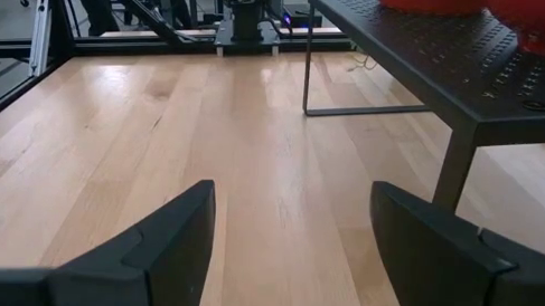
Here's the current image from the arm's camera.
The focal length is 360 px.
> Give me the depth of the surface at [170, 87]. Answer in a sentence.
The z-distance from the camera to the surface at [170, 87] is 23.5 inches.
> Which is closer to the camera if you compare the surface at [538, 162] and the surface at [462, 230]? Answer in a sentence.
Of the surface at [538, 162] and the surface at [462, 230], the lower depth value goes to the surface at [462, 230].
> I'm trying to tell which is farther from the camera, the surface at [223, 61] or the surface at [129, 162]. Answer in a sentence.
Depth comparison of the surface at [223, 61] and the surface at [129, 162]: the farther is the surface at [223, 61].
